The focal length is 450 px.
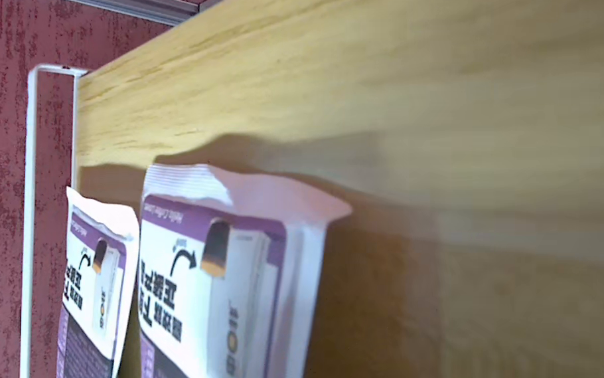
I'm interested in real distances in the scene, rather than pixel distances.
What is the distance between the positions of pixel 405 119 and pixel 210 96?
2.62 inches

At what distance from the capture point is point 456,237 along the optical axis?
0.08m

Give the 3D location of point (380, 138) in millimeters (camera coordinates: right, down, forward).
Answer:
(14, -9, 92)

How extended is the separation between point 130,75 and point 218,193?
0.09m

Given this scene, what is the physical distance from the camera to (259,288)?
0.304 feet

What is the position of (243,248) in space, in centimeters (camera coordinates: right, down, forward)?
(-1.3, 1.2, 9.8)

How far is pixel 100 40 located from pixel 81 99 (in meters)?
0.55

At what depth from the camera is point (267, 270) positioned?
0.09m

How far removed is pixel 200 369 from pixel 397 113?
70mm

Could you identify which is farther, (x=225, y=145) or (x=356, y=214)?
(x=225, y=145)

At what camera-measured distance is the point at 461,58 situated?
81 mm

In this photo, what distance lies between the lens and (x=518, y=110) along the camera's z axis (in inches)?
2.96

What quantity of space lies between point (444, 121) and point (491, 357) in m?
0.04

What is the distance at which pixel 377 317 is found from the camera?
9.2 centimetres

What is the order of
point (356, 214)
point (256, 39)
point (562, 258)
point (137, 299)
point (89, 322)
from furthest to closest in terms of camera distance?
point (89, 322) → point (137, 299) → point (256, 39) → point (356, 214) → point (562, 258)

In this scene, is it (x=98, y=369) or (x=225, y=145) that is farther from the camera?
(x=98, y=369)

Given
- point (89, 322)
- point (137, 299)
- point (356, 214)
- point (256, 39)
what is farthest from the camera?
point (89, 322)

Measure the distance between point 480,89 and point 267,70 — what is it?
0.175ft

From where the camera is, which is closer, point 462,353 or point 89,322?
point 462,353

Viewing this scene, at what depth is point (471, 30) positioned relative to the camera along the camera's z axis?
0.08 metres

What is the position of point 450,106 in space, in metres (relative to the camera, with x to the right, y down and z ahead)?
(0.024, -0.013, 0.082)

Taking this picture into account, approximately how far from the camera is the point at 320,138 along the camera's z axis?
10.2cm

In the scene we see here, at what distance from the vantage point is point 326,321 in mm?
101
